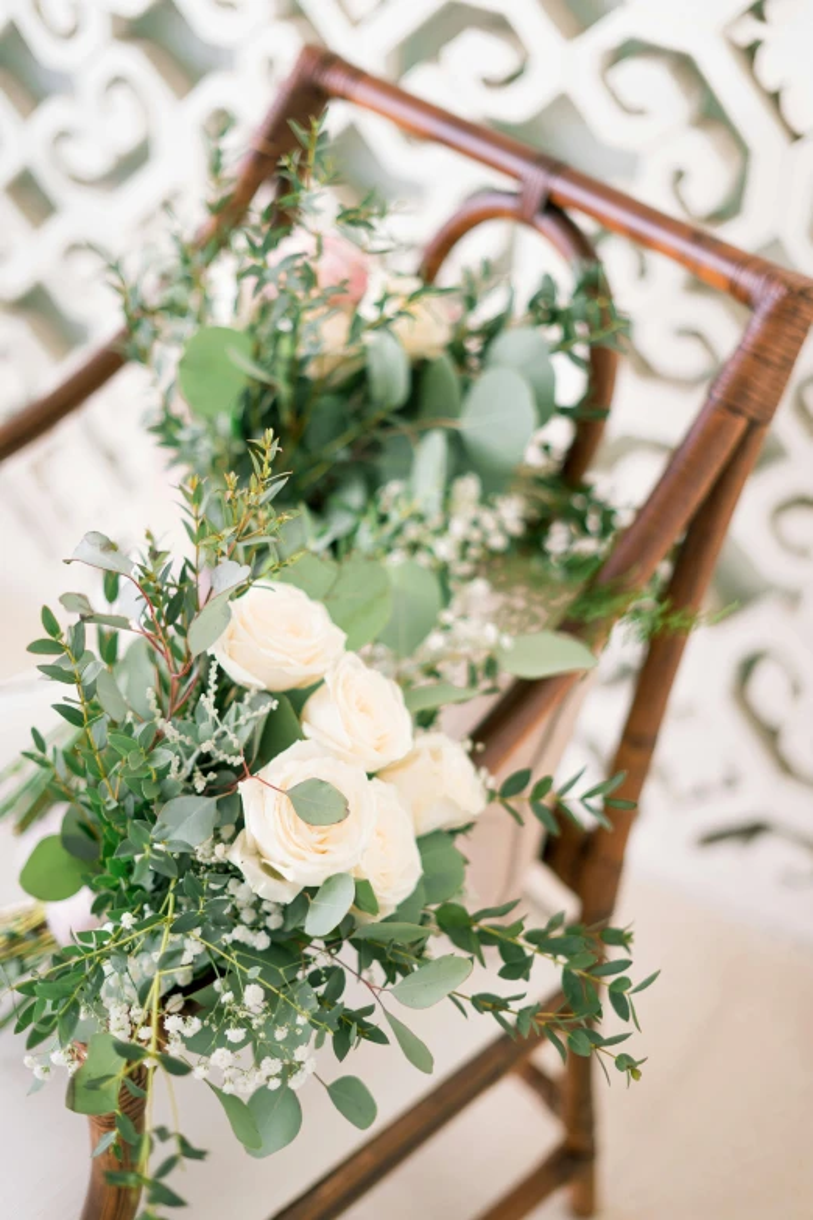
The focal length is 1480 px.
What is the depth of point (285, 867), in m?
0.598
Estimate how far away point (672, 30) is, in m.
0.997
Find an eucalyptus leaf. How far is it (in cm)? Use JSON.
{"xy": [497, 424], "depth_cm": 88.0}
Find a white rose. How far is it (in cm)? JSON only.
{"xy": [296, 834], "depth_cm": 59.9}
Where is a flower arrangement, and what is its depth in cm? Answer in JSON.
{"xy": [388, 418], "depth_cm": 89.5}
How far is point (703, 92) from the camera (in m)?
1.013
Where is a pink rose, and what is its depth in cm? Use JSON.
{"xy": [332, 264], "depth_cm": 86.7}
